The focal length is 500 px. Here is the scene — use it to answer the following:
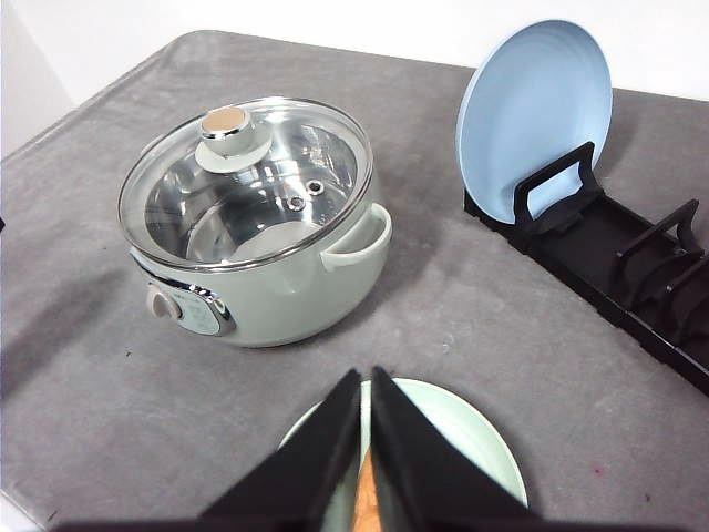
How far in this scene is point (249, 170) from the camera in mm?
559

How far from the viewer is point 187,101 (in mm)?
844

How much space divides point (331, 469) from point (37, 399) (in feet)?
1.778

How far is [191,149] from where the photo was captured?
530 mm

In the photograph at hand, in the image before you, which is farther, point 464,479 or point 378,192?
point 378,192

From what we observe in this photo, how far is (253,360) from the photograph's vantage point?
0.496m

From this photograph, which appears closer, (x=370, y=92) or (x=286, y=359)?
(x=286, y=359)

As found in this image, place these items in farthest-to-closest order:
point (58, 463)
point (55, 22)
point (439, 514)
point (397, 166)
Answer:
1. point (55, 22)
2. point (397, 166)
3. point (58, 463)
4. point (439, 514)

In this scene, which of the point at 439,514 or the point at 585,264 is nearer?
the point at 439,514

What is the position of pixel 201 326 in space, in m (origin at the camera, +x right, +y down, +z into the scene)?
(-0.144, 0.055, 0.445)

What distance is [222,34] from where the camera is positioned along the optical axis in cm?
99.4

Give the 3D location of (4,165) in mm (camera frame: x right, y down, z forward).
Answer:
(-564, -155, 789)

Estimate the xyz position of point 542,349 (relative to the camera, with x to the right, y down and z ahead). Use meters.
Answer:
(0.164, 0.079, 0.463)

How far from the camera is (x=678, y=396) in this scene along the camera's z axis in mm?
419

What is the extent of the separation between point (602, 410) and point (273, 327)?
0.946 feet

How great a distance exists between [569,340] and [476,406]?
0.361ft

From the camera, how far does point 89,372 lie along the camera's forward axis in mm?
514

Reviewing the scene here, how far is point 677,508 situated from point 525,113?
0.374 m

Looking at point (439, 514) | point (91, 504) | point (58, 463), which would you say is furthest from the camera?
point (58, 463)

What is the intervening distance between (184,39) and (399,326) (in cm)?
81.6

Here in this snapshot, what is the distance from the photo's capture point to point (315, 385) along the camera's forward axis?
47.0cm

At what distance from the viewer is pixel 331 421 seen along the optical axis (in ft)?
0.310

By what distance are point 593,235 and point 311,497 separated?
20.71 inches
